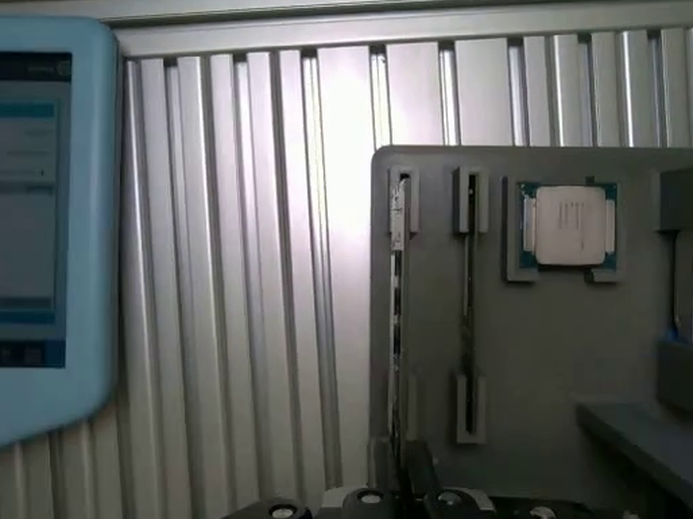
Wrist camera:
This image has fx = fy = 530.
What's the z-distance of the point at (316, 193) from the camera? 12.2 inches
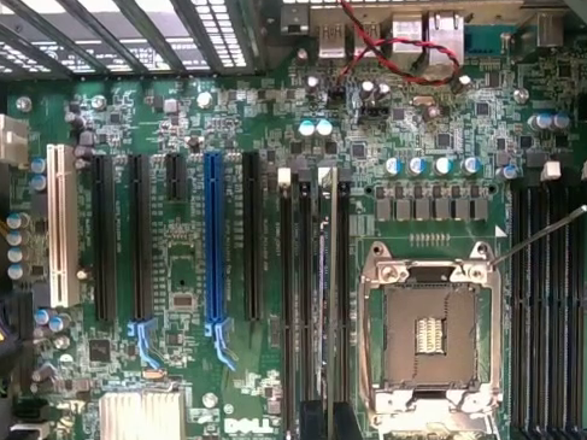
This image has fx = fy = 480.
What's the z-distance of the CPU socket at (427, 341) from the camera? 10.2 inches
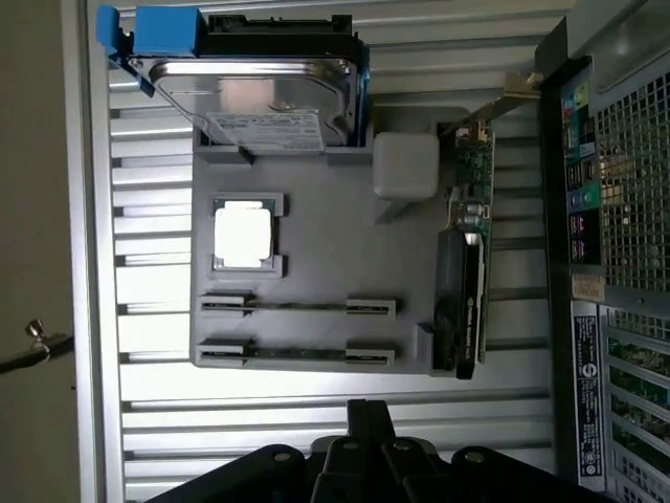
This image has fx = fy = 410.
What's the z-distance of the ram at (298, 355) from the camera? 12.3 inches
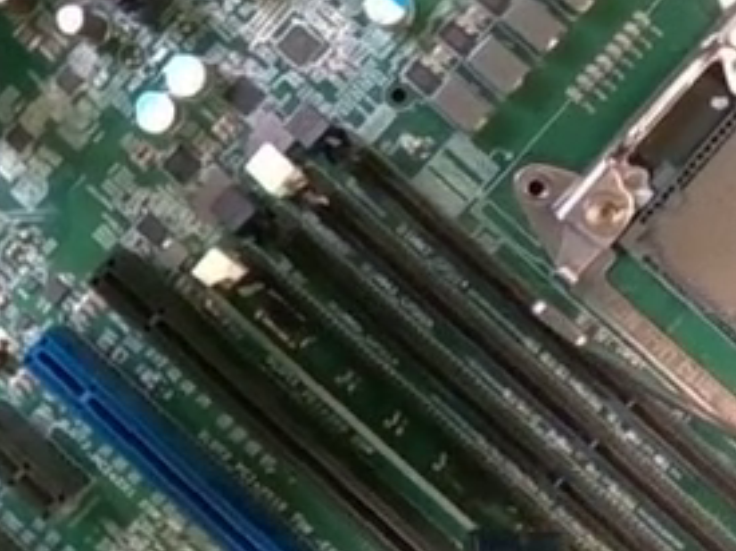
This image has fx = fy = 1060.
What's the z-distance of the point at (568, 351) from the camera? 8.0 inches
